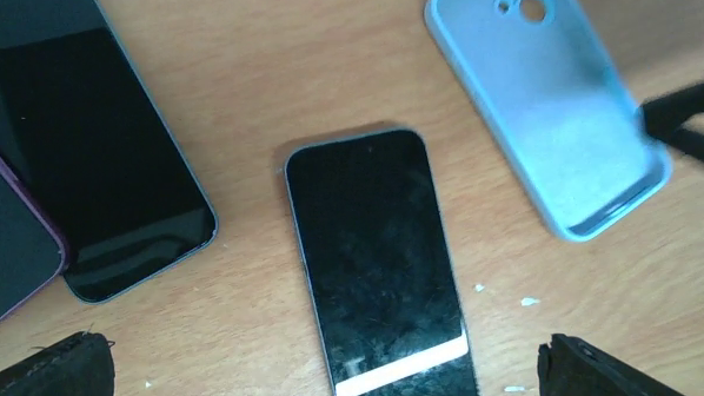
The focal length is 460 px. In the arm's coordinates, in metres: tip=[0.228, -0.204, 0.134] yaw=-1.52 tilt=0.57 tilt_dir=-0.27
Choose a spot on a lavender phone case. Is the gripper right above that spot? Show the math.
Lavender phone case: at (6, 248)
Spot straight below the gripper: (274, 291)
Offset right in the picture ≈ -0.113 m
Offset up in the picture ≈ 0.020 m
Picture right, in the arm's axes = (cos(yaw), sin(yaw)) = (cos(-1.52), sin(-1.52)) = (0.051, -0.999)
Picture up, in the arm's axes = (-sin(yaw), cos(yaw)) = (0.999, 0.051)
Move = offset right · picture right + offset up · picture up = -0.113 · (0.051, -0.999) + 0.020 · (0.999, 0.051) = (0.014, 0.114) m
New position = tip + move = (0.228, -0.204) + (0.014, 0.114) = (0.242, -0.090) m
Length of the move = √(0.014² + 0.114²) = 0.115 m
Lined up (within 0.02 m)? 0.115 ≥ 0.02, so no
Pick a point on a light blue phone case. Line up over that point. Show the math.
Light blue phone case: at (543, 83)
Spot straight below the gripper: (274, 291)
Offset right in the picture ≈ 0.142 m
Offset up in the picture ≈ 0.110 m
Picture right, in the arm's axes = (cos(yaw), sin(yaw)) = (cos(-1.52), sin(-1.52)) = (0.051, -0.999)
Picture up, in the arm's axes = (-sin(yaw), cos(yaw)) = (0.999, 0.051)
Move = offset right · picture right + offset up · picture up = 0.142 · (0.051, -0.999) + 0.110 · (0.999, 0.051) = (0.117, -0.136) m
New position = tip + move = (0.228, -0.204) + (0.117, -0.136) = (0.345, -0.340) m
Length of the move = √(0.117² + (-0.136)²) = 0.179 m
Already lined up (within 0.02 m)? 0.179 ≥ 0.02, so no
